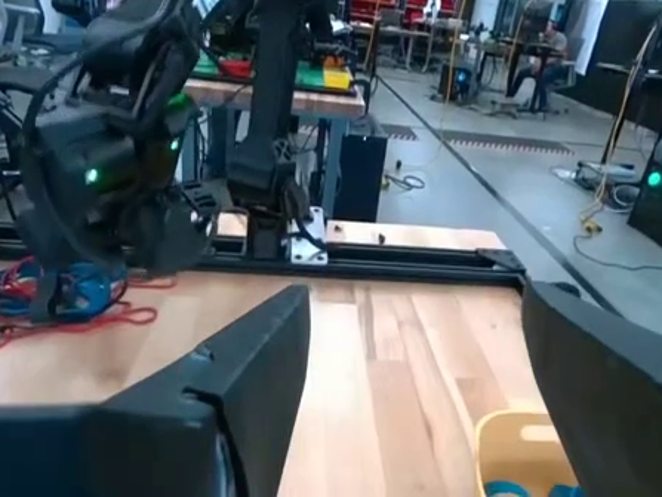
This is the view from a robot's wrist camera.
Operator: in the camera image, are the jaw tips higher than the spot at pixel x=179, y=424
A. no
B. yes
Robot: B. yes
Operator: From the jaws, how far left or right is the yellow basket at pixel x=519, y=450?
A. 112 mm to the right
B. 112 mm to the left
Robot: A. 112 mm to the right
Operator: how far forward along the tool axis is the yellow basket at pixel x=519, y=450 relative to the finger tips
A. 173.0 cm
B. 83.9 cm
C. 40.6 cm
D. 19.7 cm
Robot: D. 19.7 cm
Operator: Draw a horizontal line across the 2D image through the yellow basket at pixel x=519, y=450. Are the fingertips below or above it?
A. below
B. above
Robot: B. above
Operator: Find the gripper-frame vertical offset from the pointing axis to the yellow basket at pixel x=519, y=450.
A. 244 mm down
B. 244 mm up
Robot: A. 244 mm down
